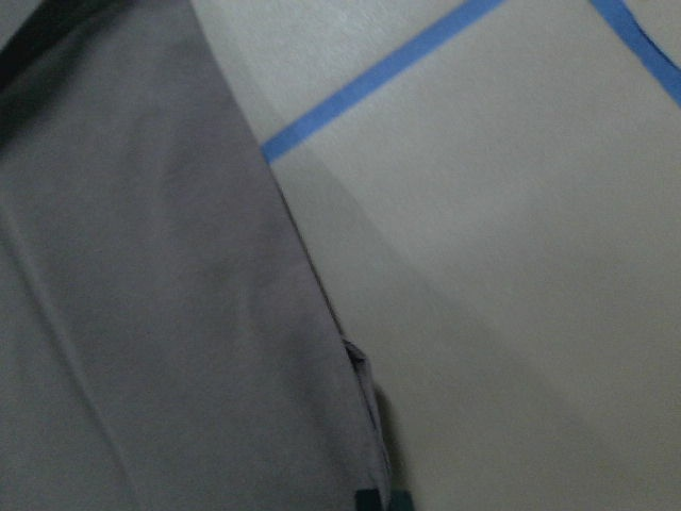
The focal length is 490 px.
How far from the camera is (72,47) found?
247mm

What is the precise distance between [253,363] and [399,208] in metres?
0.091

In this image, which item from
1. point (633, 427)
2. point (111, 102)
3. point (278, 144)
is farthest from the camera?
point (111, 102)

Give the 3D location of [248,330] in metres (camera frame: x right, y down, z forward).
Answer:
(-0.041, 0.033, 0.213)

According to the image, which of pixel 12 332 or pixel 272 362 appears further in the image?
pixel 12 332

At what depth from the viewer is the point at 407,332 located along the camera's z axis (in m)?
0.200

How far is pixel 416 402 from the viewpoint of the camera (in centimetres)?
19.6

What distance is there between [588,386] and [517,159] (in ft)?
0.301

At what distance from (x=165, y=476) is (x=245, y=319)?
0.076m

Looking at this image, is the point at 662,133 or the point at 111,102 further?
the point at 111,102

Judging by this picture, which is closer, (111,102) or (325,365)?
(325,365)

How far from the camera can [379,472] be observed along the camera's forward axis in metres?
0.187

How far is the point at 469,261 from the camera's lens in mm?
198

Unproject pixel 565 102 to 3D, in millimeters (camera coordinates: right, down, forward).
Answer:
(89, -60, 197)

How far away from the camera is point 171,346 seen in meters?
0.221

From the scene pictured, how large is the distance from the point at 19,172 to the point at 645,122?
0.936 ft

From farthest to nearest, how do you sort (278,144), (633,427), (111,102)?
(111,102), (278,144), (633,427)

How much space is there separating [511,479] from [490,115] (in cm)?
14.3

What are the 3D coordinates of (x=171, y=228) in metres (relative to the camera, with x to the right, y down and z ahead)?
(-0.078, -0.012, 0.226)

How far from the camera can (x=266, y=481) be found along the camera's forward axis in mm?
203

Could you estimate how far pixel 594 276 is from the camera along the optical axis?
0.188 m

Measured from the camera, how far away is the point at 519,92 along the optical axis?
0.658ft

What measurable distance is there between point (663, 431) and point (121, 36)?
0.292 m
